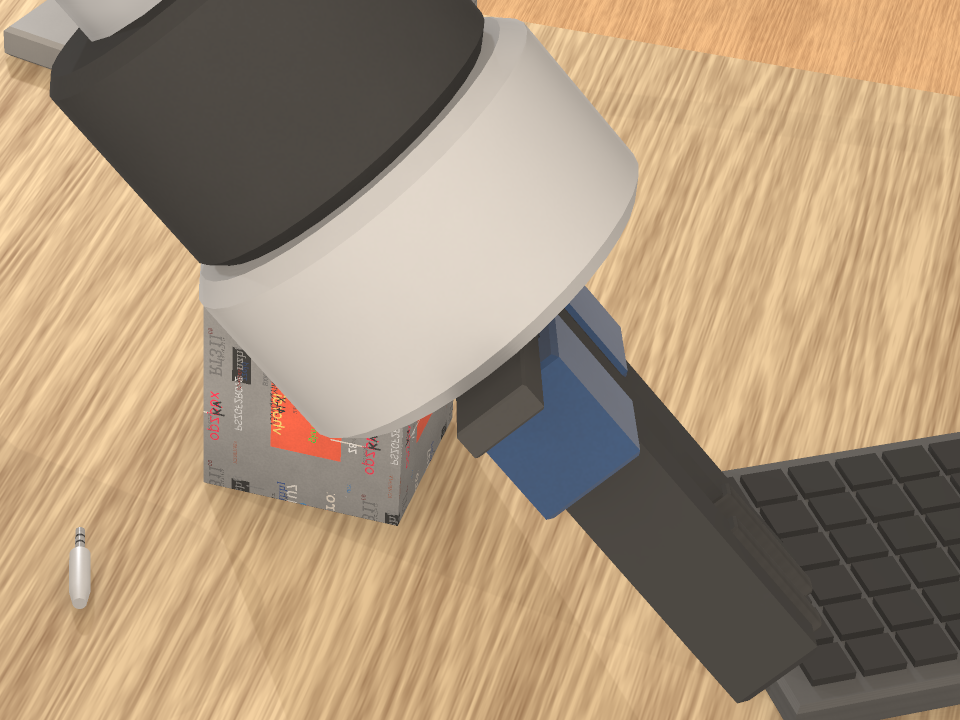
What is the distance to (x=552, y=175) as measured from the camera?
1.845 feet

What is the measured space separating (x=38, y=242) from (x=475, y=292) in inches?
29.27

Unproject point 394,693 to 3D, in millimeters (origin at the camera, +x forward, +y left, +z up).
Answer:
(1067, 29, -113)

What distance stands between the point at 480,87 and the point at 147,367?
2.185 feet

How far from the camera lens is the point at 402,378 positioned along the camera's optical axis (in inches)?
22.17

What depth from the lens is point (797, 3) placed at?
3140 mm

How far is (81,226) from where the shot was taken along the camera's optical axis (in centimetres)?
128.8

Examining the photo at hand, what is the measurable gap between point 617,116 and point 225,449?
0.32 metres

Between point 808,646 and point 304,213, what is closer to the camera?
point 304,213

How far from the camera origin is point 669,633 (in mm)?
1100

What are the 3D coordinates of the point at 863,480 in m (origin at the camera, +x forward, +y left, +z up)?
(1.149, -0.140, -0.044)

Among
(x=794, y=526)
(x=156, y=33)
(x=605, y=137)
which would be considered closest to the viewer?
(x=156, y=33)

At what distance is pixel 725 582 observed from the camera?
1.965 ft

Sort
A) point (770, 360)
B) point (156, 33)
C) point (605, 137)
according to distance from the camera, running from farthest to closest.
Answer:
point (770, 360) → point (605, 137) → point (156, 33)

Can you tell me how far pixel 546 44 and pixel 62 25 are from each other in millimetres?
219

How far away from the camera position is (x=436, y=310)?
1.826ft

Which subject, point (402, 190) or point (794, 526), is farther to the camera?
point (794, 526)

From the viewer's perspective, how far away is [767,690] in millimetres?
1073

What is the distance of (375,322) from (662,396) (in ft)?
2.17

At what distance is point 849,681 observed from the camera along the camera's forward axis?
1063mm

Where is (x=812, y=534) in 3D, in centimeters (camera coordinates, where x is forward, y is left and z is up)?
(112.2, -11.9, -6.2)

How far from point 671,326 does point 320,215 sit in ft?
2.31
